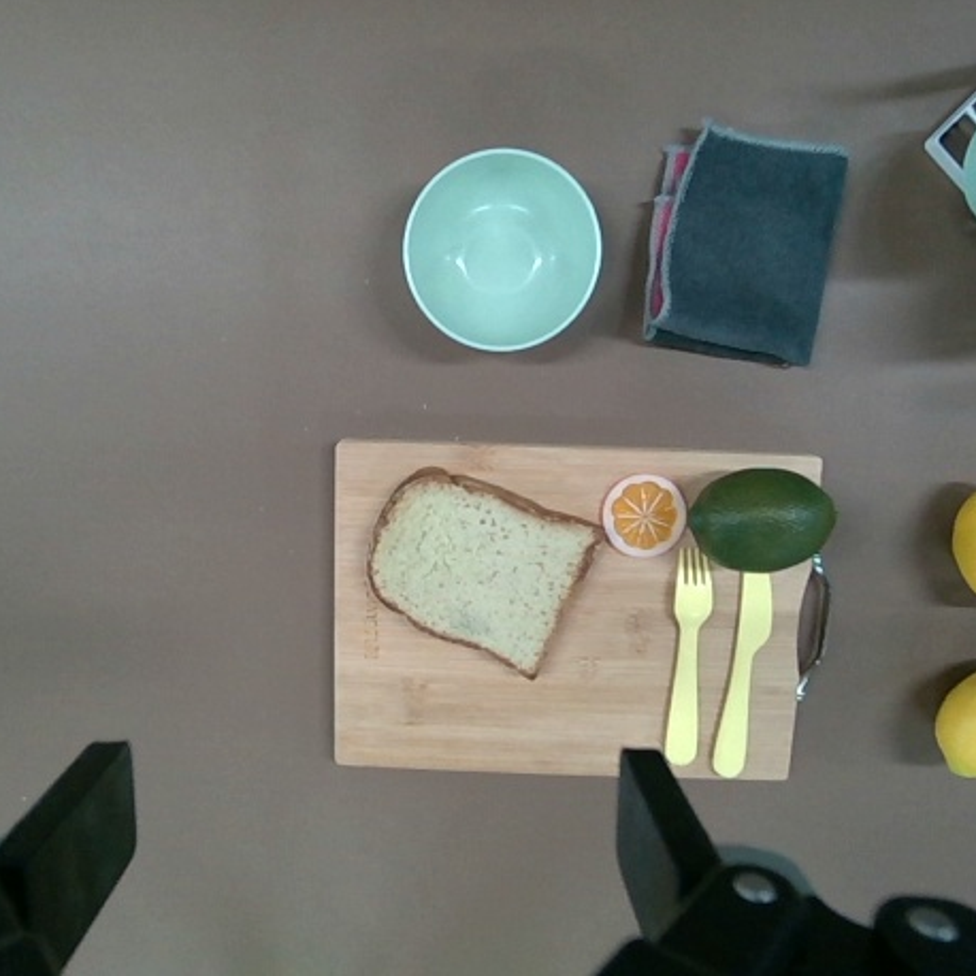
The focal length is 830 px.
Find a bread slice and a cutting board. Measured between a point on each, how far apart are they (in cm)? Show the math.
Bread slice: pixel (482, 565), depth ≈ 56.3 cm
Cutting board: pixel (420, 700), depth ≈ 59.1 cm
Offset across the image ≈ 10.9 cm
Depth offset = 59.1 - 56.3 = 2.8 cm
Distance = sqrt(offset across the image^2 + depth offset^2) = sqrt(10.9^2 + 2.8^2) = 11.3 cm
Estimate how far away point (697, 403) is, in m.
0.563
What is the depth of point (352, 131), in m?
0.544
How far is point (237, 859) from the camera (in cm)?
63.0
